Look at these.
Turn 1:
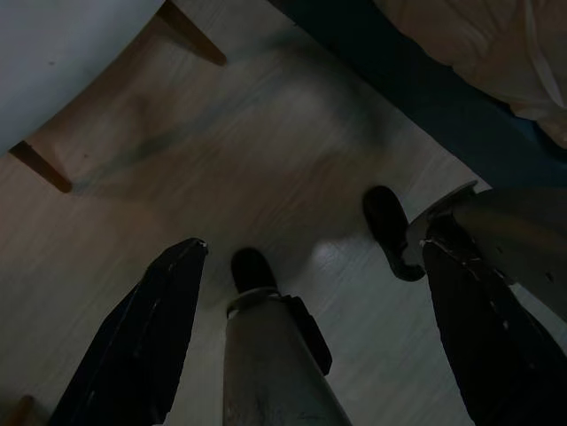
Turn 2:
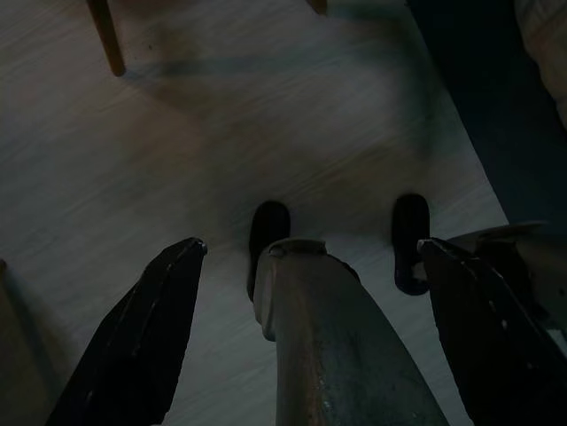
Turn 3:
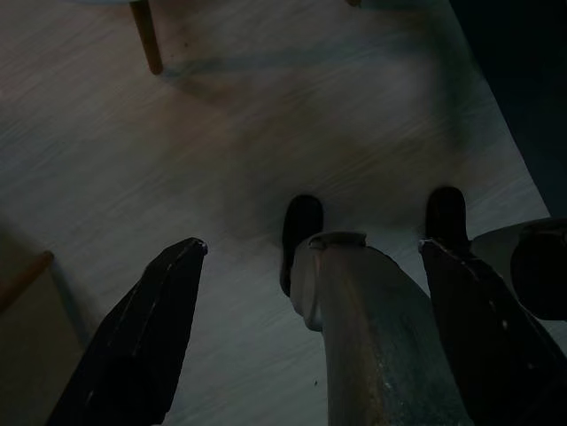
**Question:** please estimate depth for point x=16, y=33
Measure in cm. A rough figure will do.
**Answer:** 59 cm.

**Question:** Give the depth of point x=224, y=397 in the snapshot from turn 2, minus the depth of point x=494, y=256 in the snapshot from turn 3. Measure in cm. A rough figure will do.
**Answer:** 28 cm.

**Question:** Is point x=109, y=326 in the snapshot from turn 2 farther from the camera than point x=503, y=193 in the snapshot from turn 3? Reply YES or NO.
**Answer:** NO.

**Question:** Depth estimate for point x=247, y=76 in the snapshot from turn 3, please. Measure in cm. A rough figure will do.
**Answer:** 61 cm.

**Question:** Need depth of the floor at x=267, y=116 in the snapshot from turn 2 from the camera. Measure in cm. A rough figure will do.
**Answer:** 62 cm.

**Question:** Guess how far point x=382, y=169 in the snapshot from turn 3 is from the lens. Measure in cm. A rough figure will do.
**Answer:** 64 cm.

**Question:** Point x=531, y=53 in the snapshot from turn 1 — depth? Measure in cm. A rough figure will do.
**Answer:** 37 cm.

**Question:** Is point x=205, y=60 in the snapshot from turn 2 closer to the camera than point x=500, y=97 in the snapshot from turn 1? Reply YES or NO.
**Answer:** NO.

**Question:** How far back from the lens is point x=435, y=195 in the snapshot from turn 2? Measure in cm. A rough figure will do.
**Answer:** 67 cm.

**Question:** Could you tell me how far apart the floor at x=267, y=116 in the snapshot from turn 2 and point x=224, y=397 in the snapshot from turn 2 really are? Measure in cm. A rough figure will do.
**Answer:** 54 cm.

